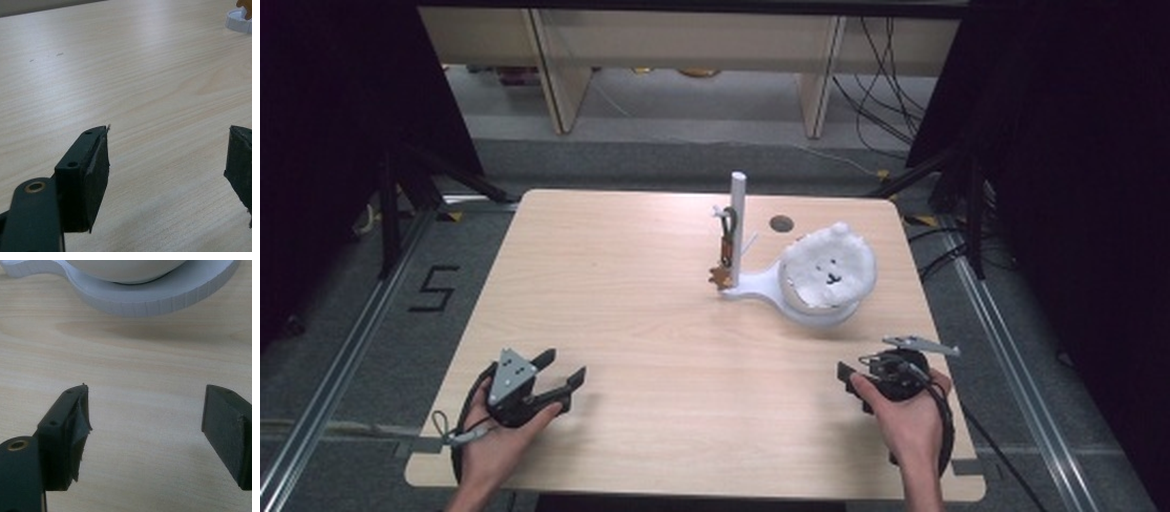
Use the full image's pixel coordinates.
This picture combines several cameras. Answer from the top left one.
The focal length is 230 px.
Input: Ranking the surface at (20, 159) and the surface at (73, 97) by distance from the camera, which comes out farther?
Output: The surface at (73, 97).
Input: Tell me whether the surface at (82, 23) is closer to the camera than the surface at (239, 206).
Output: No.
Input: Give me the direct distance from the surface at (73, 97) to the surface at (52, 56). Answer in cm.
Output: About 9cm.
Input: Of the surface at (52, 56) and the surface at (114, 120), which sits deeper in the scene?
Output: The surface at (52, 56).
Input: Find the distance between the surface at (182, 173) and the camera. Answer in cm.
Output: About 14cm.
